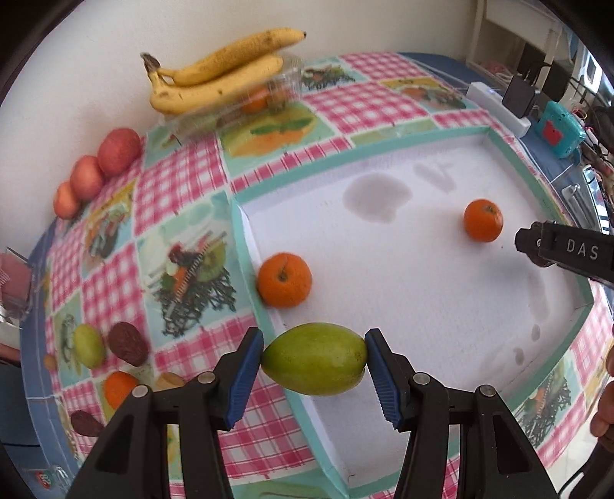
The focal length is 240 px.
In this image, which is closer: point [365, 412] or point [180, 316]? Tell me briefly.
The closer one is point [365, 412].
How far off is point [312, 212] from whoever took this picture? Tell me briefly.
It's about 18.6 centimeters away.
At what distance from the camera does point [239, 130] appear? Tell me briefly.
Roughly 23.7 centimeters.
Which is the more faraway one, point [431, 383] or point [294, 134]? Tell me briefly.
It's point [294, 134].
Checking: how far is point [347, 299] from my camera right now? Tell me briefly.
The camera is 16.1 centimeters from point [347, 299].
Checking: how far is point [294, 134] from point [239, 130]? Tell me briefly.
7.5 centimeters or so.
